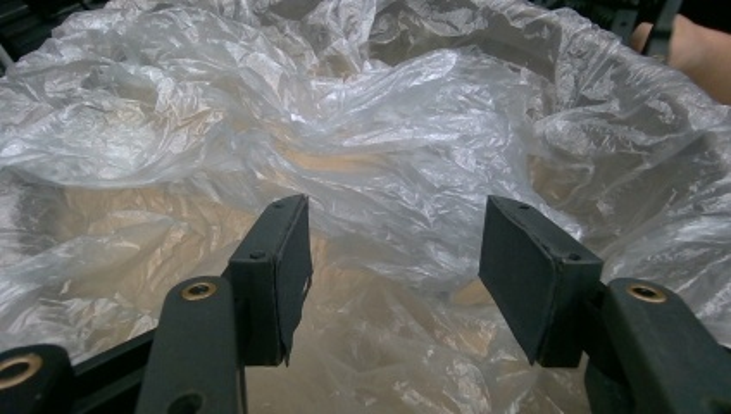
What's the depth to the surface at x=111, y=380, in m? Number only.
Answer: 0.065
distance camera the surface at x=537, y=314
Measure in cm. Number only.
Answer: 8.0
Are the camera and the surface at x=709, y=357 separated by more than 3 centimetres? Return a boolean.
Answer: True
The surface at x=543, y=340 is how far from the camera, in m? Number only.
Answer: 0.078
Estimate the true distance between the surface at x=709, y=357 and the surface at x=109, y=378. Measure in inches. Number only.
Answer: 3.7
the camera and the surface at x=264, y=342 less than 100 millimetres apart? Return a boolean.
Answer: True
